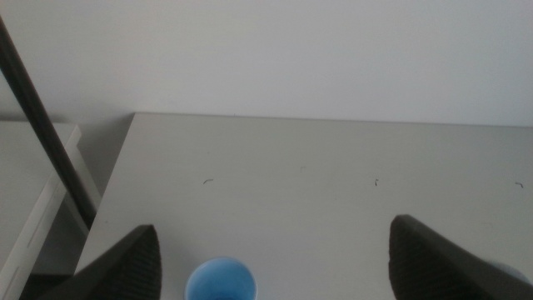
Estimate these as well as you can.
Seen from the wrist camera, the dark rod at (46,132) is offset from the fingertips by 24.8 centimetres to the left.
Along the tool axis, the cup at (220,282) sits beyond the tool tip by 23.0 centimetres.
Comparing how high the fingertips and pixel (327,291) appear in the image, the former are higher.
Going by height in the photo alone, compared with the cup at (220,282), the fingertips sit higher.
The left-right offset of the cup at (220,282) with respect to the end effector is 5.3 centimetres to the left.
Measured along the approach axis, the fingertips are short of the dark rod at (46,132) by 30.1 centimetres.
